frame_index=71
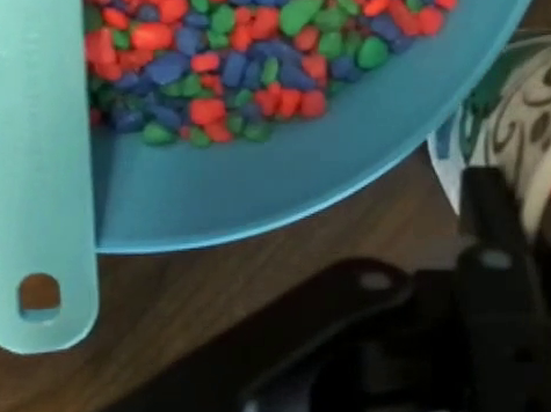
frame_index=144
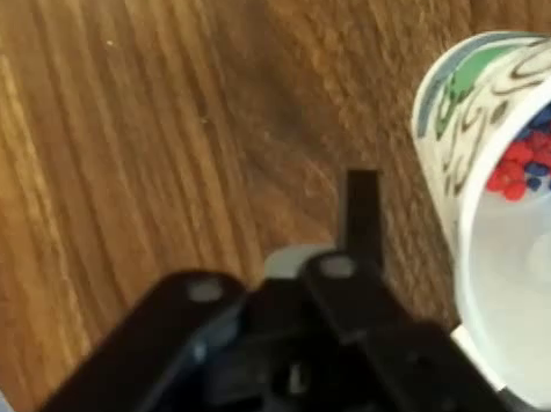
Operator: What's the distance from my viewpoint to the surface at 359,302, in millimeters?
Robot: 117
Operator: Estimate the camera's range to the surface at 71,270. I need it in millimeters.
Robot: 293
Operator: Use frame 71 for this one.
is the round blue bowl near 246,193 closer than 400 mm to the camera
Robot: Yep
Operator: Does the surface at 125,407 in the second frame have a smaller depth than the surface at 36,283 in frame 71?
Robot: Yep
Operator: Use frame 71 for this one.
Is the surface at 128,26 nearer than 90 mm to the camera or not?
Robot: Nope
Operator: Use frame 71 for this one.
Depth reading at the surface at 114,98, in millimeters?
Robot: 199
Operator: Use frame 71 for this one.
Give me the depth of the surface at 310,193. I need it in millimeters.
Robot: 188
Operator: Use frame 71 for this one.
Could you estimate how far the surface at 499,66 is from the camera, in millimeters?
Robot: 200
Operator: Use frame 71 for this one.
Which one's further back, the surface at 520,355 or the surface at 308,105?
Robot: surface at 308,105
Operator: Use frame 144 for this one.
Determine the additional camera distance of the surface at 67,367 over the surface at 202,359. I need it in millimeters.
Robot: 198
